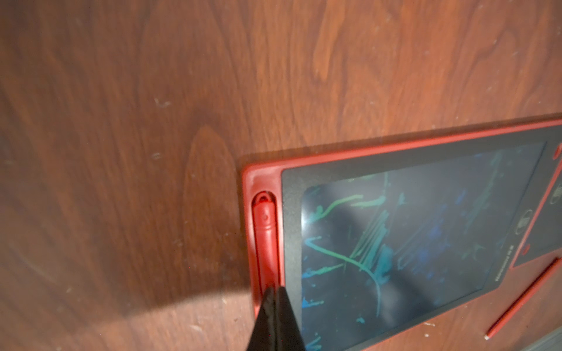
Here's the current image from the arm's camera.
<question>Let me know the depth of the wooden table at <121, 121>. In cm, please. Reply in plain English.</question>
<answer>Close to 5.9 cm.</answer>
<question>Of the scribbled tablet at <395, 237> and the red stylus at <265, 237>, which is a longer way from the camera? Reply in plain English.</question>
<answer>The farther one is the scribbled tablet.</answer>
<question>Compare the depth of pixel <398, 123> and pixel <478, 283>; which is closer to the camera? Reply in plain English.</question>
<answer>I'd say pixel <398, 123>.</answer>
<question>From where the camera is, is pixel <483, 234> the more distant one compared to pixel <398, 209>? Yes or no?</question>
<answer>Yes.</answer>
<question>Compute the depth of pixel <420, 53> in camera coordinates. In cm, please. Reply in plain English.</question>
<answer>Roughly 8.0 cm from the viewpoint.</answer>
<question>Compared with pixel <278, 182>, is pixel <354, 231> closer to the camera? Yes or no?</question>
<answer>No.</answer>
